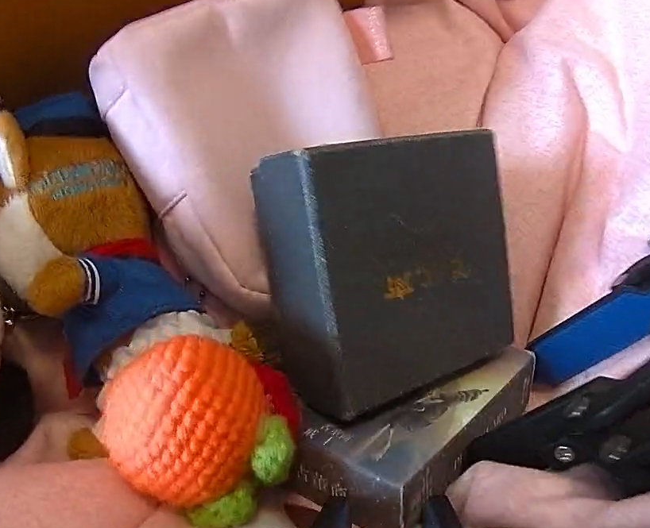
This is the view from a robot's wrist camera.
So which is further, the surface at (303,441) or the surface at (105,520)?
Answer:
surface at (303,441)
How far would I have to move to get from the surface at (493,268) to the surface at (20,159) in a straight line, in centimetres?
Answer:
14.2
How much distance separates the camera from the surface at (488,394), in centimetres?
Answer:
16.3
Let me know the depth of the surface at (71,323). [centimetres]
Answer:
15.3
